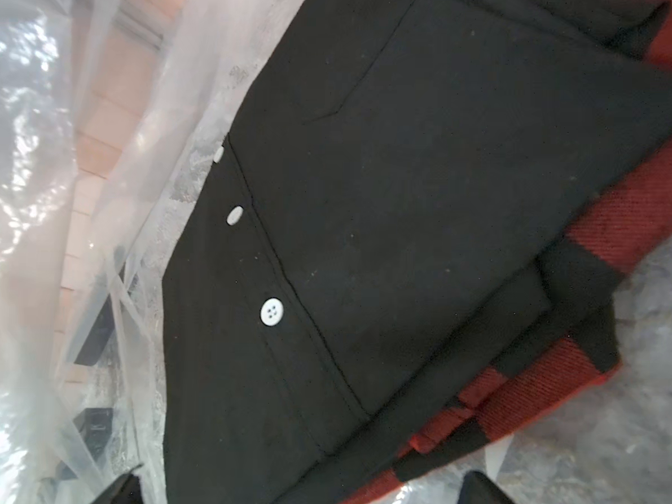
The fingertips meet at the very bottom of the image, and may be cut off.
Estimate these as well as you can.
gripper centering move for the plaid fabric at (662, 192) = right: 0.096 m and up: 0.062 m
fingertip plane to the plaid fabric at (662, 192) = 0.040 m
